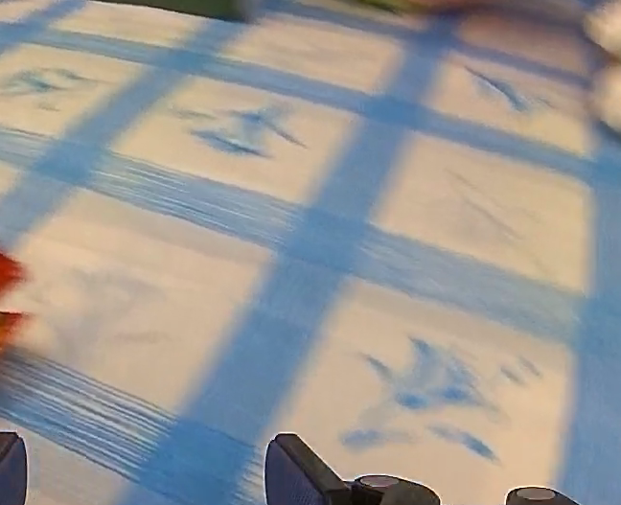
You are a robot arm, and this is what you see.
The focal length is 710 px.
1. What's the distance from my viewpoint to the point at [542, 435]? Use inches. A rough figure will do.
~8 in
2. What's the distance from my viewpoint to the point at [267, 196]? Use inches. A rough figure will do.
~12 in
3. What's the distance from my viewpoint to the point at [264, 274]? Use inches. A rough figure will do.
~10 in
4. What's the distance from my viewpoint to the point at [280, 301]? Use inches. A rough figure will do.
~10 in
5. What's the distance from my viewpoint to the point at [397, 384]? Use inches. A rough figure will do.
~9 in
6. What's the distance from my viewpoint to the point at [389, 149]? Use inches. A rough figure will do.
~13 in
